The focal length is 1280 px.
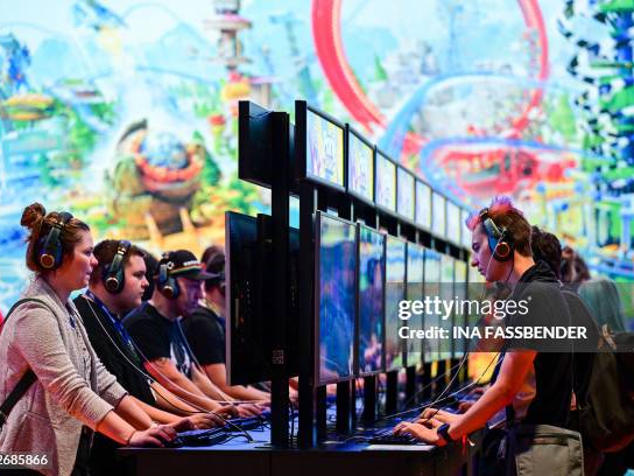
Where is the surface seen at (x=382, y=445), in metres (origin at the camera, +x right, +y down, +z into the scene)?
(0.23, 0.72, 4.48)

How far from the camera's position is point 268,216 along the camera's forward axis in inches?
185

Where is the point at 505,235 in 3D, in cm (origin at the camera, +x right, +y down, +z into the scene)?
(67, -1, 455)

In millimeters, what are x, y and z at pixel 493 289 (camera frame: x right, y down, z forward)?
(1007, 296, 7314)

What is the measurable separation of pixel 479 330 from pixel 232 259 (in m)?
1.96

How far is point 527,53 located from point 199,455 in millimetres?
9756

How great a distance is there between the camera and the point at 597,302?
6.72 m

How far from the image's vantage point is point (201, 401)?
5.88m

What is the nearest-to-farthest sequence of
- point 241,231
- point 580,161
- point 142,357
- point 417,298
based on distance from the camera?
point 241,231 → point 142,357 → point 417,298 → point 580,161

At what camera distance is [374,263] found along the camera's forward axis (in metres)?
5.72

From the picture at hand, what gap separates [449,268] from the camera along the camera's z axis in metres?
8.89

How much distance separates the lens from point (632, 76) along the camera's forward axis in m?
13.3

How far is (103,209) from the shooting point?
45.2ft

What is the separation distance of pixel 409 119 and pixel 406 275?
711 centimetres

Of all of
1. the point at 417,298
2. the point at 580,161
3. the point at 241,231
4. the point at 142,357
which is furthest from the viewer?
the point at 580,161

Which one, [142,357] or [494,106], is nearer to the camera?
[142,357]

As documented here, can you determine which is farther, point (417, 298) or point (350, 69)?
point (350, 69)

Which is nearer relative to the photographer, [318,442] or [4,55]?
[318,442]

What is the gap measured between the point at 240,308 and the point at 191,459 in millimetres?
585

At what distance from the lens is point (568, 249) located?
898 centimetres

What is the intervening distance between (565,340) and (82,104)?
1036 centimetres

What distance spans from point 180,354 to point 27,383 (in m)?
2.29

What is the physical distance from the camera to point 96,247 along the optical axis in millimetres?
5452
